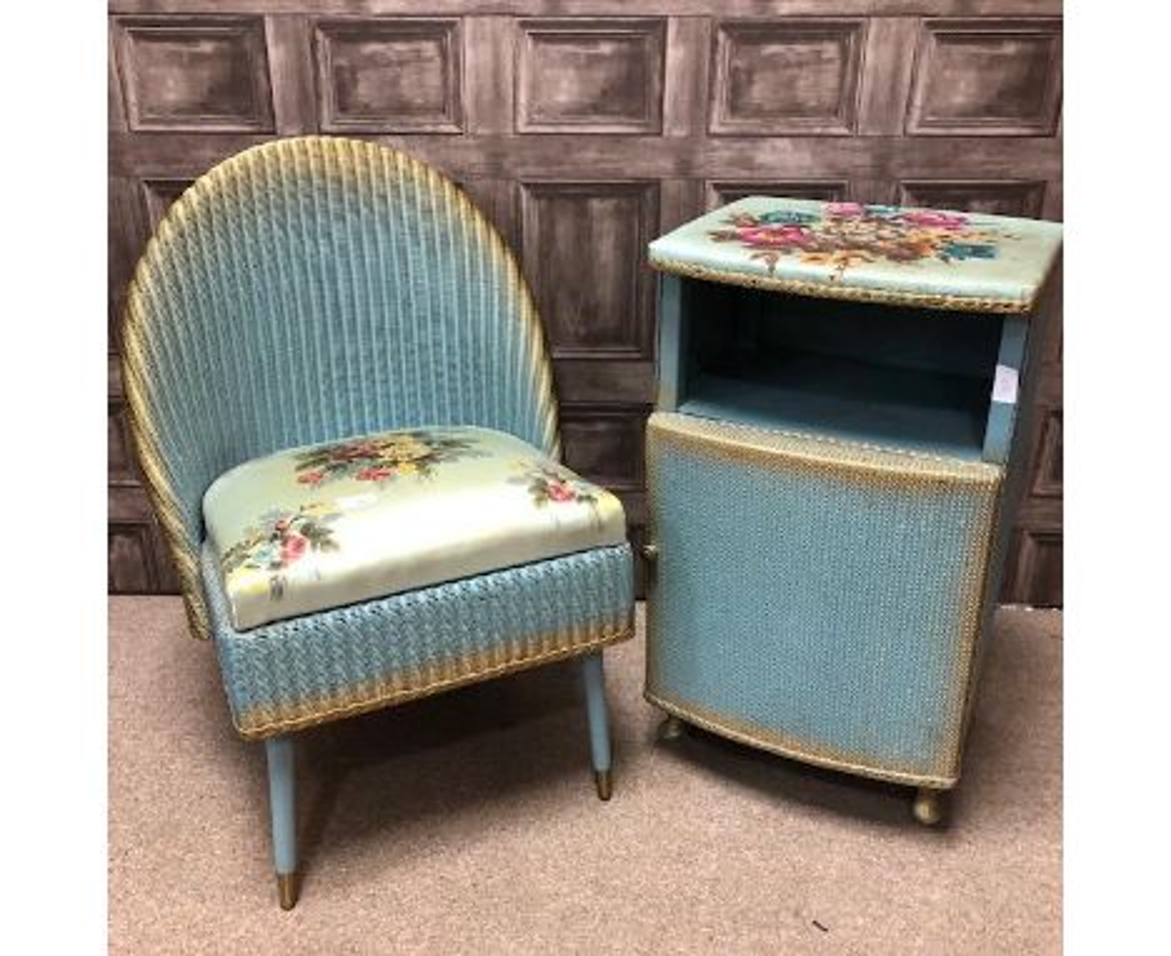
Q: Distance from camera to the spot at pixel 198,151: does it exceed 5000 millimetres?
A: no
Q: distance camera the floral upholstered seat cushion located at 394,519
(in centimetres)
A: 167.9
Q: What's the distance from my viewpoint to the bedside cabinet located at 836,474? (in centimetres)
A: 167.7
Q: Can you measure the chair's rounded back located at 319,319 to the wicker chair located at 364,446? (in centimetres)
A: 16.1
